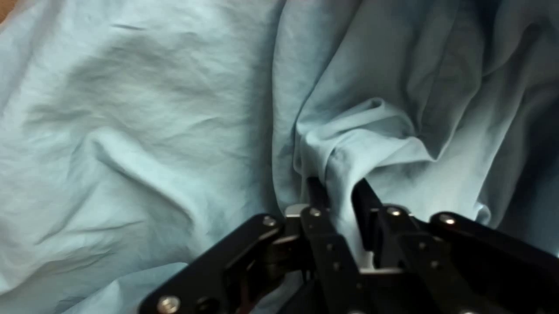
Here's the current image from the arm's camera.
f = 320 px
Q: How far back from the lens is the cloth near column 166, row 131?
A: 17.9 cm from the camera.
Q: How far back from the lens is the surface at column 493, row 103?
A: 18.8 cm from the camera.
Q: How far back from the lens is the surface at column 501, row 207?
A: 21.7 cm from the camera.
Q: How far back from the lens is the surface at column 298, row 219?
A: 13.2 cm from the camera.
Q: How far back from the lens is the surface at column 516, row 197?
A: 21.8 cm from the camera.
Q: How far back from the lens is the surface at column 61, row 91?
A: 15.4 cm from the camera.
